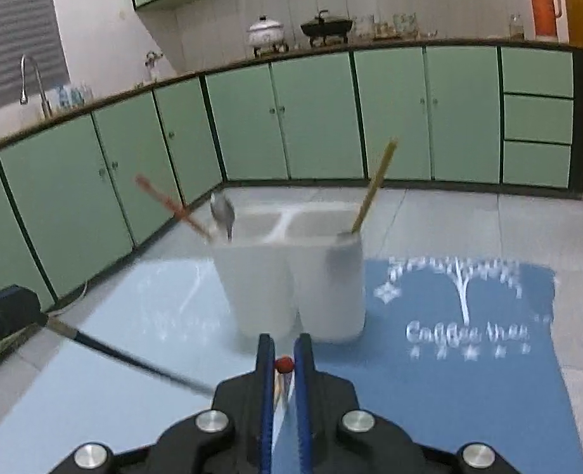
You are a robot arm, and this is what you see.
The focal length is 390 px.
- I want to know how far the white two-compartment holder @ [295, 281] is from the camera.
- 36.8 centimetres
- How far away from the viewer does the spoon @ [222, 213] sit?
- 40.4 centimetres
- Under 20 centimetres from the camera, the blue mat @ [472, 407]?
- No
